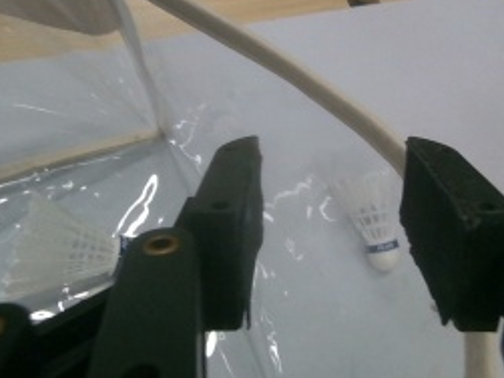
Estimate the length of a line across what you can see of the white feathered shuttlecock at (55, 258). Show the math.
Actual size ≈ 5.1 cm
Endpoints: (17, 244), (99, 275)
Size in pixels = √((99 - 17)² + (275 - 244)²) = 88 px
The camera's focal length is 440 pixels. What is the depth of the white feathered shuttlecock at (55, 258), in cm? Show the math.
Distance = focal length · actual size / size in pixels = 440 · 5.1 / 88 = 25.5 cm
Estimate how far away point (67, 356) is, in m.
0.06
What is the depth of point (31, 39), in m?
0.34
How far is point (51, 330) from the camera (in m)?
0.06
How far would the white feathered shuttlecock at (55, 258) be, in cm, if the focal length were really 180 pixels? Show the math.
Distance = focal length · actual size / size in pixels = 180 · 5.1 / 88 = 10.4 cm
